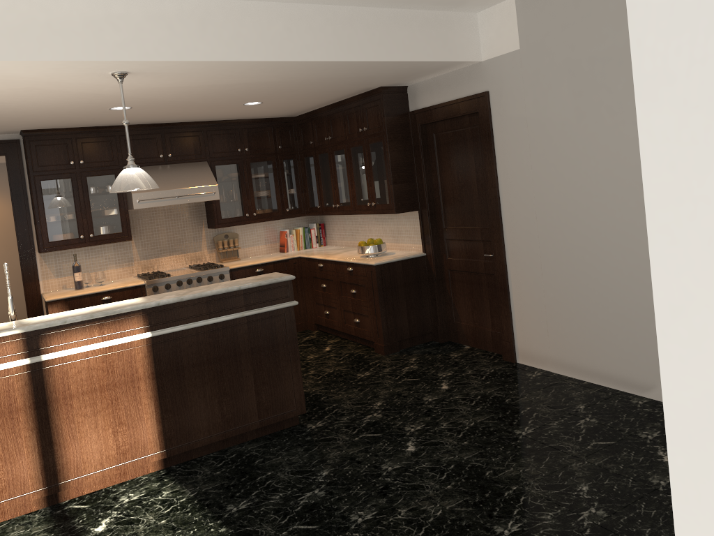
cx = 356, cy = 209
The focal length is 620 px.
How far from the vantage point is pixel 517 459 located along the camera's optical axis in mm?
3564

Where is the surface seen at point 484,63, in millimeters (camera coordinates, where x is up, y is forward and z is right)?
(1235, 5192, 1079)

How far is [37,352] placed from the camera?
3.56 m

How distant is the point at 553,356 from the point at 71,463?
352 cm

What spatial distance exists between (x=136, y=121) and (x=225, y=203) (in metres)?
1.37

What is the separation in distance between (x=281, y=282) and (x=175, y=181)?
2.94 m

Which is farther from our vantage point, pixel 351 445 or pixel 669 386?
pixel 351 445

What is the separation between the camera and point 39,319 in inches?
146

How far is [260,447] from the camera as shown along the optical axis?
4.14 metres

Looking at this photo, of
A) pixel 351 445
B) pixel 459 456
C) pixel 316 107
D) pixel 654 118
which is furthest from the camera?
pixel 316 107

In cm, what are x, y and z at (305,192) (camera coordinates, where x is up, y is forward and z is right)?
(22, 775, -65)

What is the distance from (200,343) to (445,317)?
2.89m

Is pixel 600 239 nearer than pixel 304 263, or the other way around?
pixel 600 239

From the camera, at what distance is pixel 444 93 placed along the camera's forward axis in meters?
5.69

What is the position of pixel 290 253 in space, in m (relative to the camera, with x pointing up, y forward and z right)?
(-0.54, 7.58, -0.82)

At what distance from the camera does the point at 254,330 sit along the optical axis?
13.9ft

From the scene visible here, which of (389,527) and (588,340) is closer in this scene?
(389,527)

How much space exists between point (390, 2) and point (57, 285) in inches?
183

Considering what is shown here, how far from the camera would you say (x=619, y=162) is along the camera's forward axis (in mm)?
4201

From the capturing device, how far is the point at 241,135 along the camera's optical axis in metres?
7.36

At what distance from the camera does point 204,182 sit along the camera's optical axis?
6.86 m

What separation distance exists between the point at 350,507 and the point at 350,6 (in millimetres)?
3349

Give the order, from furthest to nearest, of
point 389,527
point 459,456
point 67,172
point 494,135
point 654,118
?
point 67,172 → point 494,135 → point 459,456 → point 389,527 → point 654,118
